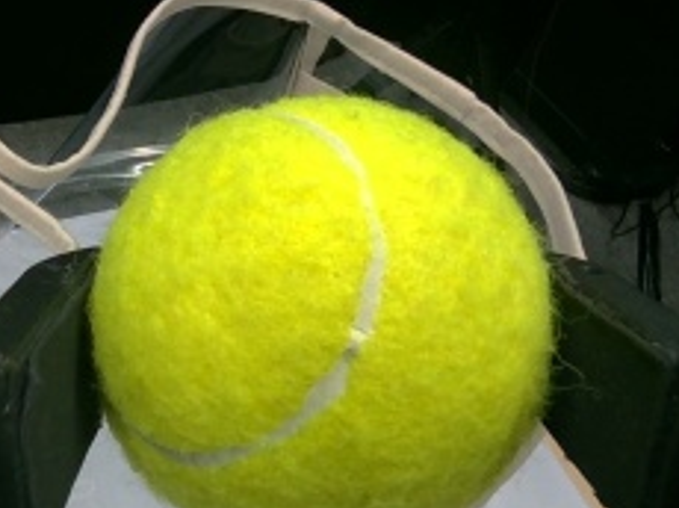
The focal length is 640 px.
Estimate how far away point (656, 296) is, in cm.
135.6
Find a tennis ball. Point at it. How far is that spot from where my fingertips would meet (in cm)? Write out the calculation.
Where the fingertips would meet: pixel (309, 290), depth ≈ 11.2 cm
Tennis ball: pixel (323, 290), depth ≈ 6.8 cm
Ahead = object depth − fingertip depth = 6.8 − 11.2 = -4.4 cm
Right of the fingertips ≈ -0.2 cm
Down from the fingertips ≈ -0.3 cm
Distance = √(ahead² + right² + down²) = √((-4.4)² + (-0.2)² + (-0.3)²) = 4.4 cm
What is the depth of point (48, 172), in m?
0.219
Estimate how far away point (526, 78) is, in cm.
139.3
